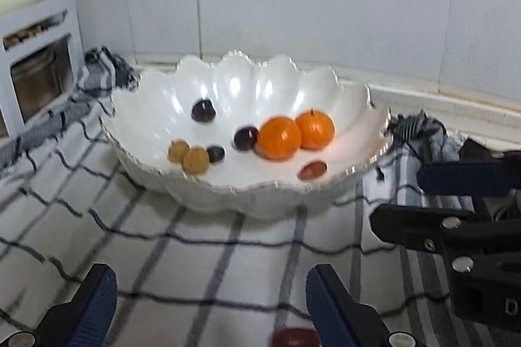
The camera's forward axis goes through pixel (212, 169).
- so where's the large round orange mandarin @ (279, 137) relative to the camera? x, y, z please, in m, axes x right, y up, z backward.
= (0.068, 0.037, -0.355)
